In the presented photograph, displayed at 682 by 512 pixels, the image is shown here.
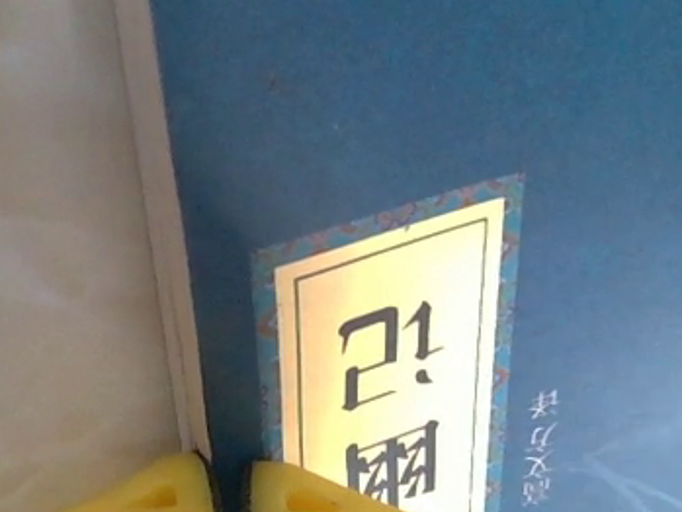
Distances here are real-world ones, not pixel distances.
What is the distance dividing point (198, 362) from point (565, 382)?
0.058m

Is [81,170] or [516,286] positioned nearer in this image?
[81,170]

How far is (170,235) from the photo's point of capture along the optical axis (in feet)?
0.265

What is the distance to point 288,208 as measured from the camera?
0.085 m

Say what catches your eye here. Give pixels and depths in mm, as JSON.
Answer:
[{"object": "book", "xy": [499, 40], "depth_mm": 87}]

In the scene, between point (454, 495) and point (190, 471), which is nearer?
point (190, 471)

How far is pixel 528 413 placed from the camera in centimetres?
11.5

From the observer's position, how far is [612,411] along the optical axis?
0.126m

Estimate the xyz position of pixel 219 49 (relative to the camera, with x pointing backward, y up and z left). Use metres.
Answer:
(-0.075, 0.021, 0.012)

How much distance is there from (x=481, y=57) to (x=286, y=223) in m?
0.028

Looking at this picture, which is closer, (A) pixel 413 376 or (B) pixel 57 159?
(B) pixel 57 159

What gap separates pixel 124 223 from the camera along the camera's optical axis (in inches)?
3.13

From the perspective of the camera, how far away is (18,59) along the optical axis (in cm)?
6.7

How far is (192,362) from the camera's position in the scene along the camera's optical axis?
0.284 feet

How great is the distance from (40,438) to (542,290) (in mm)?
66

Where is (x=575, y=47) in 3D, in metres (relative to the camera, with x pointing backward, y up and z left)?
(-0.091, 0.024, -0.027)

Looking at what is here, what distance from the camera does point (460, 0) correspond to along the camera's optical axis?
3.27 inches
